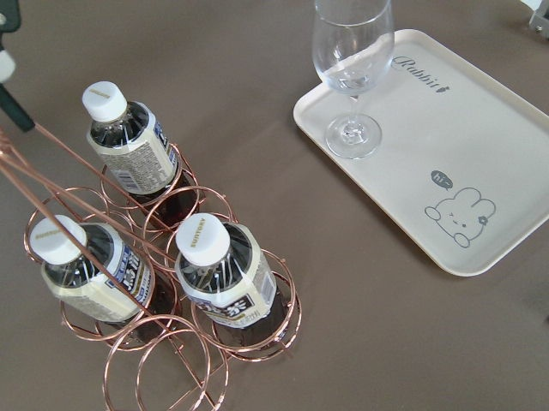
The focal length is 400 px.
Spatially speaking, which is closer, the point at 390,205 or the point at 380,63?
the point at 380,63

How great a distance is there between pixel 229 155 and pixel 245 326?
0.270m

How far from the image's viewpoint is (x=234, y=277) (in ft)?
0.858

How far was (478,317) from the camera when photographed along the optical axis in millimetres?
392

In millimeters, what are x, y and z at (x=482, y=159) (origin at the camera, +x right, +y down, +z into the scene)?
(240, -52, 461)

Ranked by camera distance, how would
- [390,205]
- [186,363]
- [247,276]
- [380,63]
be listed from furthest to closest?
[390,205] → [186,363] → [380,63] → [247,276]

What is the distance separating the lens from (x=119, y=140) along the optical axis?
1.103 feet

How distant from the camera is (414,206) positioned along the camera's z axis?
45.1 cm

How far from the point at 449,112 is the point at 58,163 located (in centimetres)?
54.3

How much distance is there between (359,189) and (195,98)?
0.926 feet

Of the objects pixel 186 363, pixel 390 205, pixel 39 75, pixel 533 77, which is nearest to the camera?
pixel 186 363

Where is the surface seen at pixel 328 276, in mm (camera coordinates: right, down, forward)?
(58, 79, 437)

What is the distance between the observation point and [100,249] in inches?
11.29

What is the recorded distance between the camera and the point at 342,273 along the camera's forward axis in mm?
435

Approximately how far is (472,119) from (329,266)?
10.02 inches

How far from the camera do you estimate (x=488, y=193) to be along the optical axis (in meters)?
0.442

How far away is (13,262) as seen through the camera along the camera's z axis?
1.702 feet

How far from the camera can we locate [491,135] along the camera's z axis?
471 mm

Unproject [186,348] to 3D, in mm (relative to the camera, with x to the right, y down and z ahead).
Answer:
(-97, 158, 431)

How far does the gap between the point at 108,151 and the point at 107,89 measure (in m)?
0.053

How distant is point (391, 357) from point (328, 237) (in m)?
0.141

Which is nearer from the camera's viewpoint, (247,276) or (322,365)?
(247,276)

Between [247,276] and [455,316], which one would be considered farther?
[455,316]
